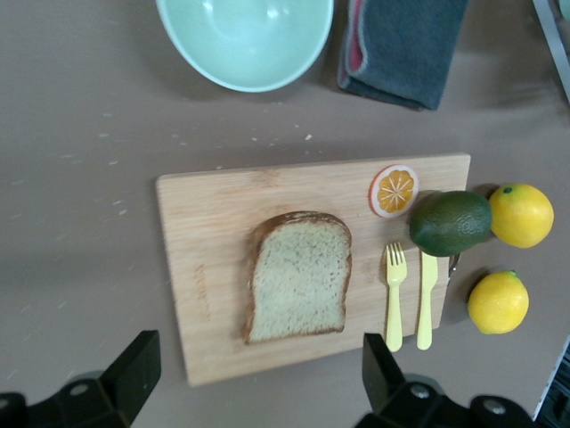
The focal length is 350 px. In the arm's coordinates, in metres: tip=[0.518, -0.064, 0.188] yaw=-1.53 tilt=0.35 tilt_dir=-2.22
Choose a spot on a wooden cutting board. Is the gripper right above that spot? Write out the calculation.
Wooden cutting board: pixel (212, 209)
Going straight down, the gripper lands at: (221, 219)
Gap right in the picture ≈ -0.008 m
Gap up in the picture ≈ 0.012 m
Picture right, in the arm's axes = (cos(yaw), sin(yaw)) = (cos(-1.53), sin(-1.53)) = (0.041, -0.999)
Picture up, in the arm's axes = (-sin(yaw), cos(yaw)) = (0.999, 0.041)
Move = gap right × picture right + gap up × picture up = -0.008 × (0.041, -0.999) + 0.012 × (0.999, 0.041) = (0.012, 0.008) m
Goal = tip + move = (0.518, -0.064) + (0.012, 0.008) = (0.530, -0.056) m
Distance to move = √(0.012² + 0.008²) = 0.014 m
Lined up (within 0.02 m)? 0.014 < 0.02, so yes
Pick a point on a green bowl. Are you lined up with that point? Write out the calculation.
Green bowl: pixel (248, 45)
Going straight down, the gripper lands at: (221, 219)
Gap right in the picture ≈ 0.031 m
Gap up in the picture ≈ 0.149 m
Picture right, in the arm's axes = (cos(yaw), sin(yaw)) = (cos(-1.53), sin(-1.53)) = (0.041, -0.999)
Picture up, in the arm's axes = (-sin(yaw), cos(yaw)) = (0.999, 0.041)
Move = gap right × picture right + gap up × picture up = 0.031 × (0.041, -0.999) + 0.149 × (0.999, 0.041) = (0.150, -0.025) m
Goal = tip + move = (0.518, -0.064) + (0.150, -0.025) = (0.668, -0.089) m
Distance to move = √(0.150² + (-0.025)²) = 0.152 m
Lined up (within 0.02 m)? 0.152 ≥ 0.02, so no
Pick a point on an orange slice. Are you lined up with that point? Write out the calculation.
Orange slice: pixel (393, 195)
Going straight down, the gripper lands at: (221, 219)
Gap right in the picture ≈ 0.179 m
Gap up in the picture ≈ 0.009 m
Picture right, in the arm's axes = (cos(yaw), sin(yaw)) = (cos(-1.53), sin(-1.53)) = (0.041, -0.999)
Picture up, in the arm's axes = (-sin(yaw), cos(yaw)) = (0.999, 0.041)
Move = gap right × picture right + gap up × picture up = 0.179 × (0.041, -0.999) + 0.009 × (0.999, 0.041) = (0.016, -0.178) m
Goal = tip + move = (0.518, -0.064) + (0.016, -0.178) = (0.534, -0.242) m
Distance to move = √(0.016² + (-0.178)²) = 0.179 m
Lined up (within 0.02 m)? 0.179 ≥ 0.02, so no
